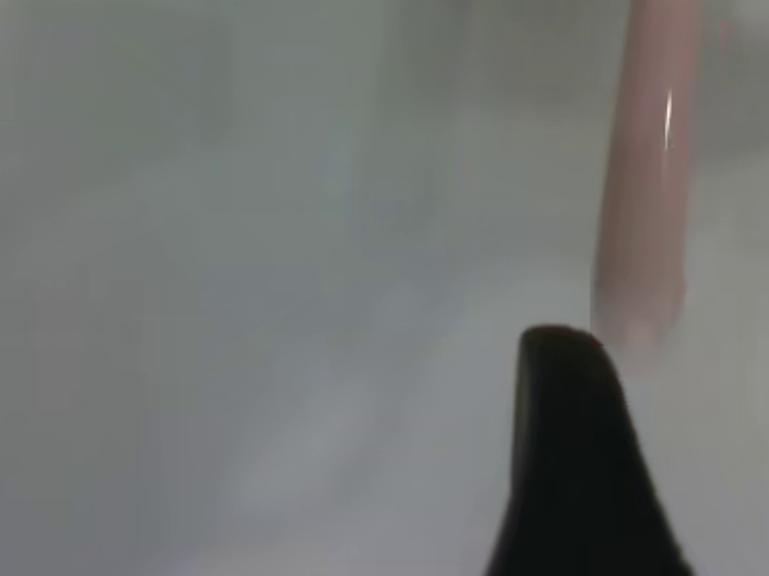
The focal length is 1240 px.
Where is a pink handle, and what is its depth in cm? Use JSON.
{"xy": [639, 290], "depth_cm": 19.2}
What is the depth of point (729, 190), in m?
0.235
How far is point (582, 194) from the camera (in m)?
0.232
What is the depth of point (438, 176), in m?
0.227
